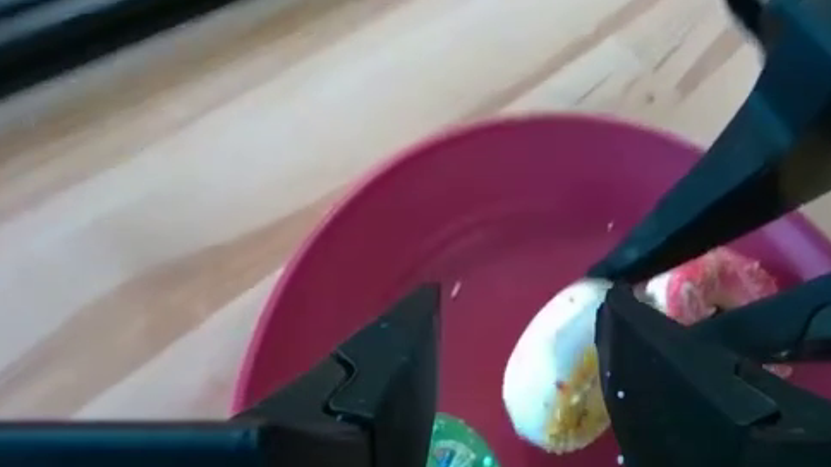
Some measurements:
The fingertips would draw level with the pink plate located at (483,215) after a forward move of 0.072 meters.
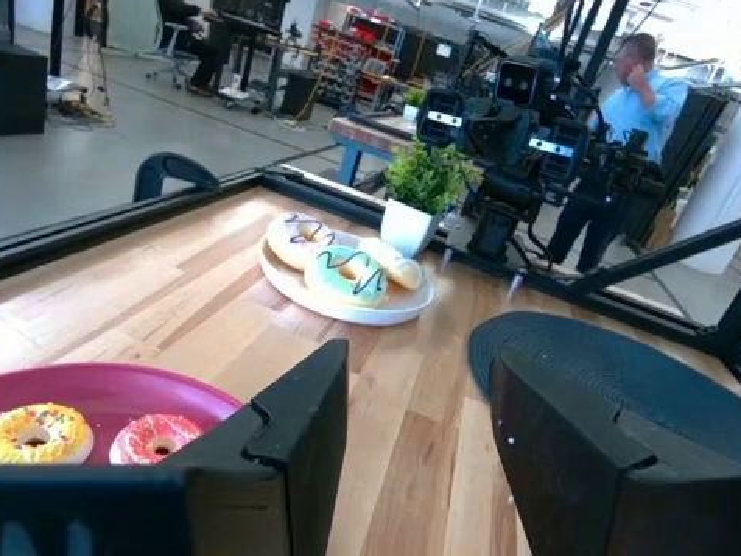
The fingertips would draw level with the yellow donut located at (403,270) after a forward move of 0.418 meters.
